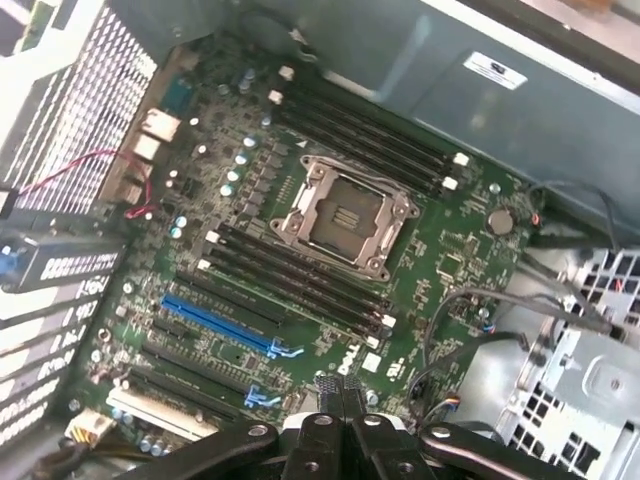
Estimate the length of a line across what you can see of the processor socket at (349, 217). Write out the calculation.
True size ≈ 8.3 cm
Edges: (298, 195), (395, 238)
Apparent size = √((395 − 298)² + (238 − 195)²) = 106 px
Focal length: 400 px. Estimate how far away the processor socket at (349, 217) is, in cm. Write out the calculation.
Distance from the camera = focal length × true size / apparent size = 400 × 8.3 / 106 = 31.3 cm
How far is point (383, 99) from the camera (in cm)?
30.3
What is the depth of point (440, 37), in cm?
20.2
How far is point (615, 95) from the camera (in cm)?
17.2
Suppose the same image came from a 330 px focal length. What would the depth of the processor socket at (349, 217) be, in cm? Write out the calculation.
Distance from the camera = focal length × true size / apparent size = 330 × 8.3 / 106 = 25.8 cm
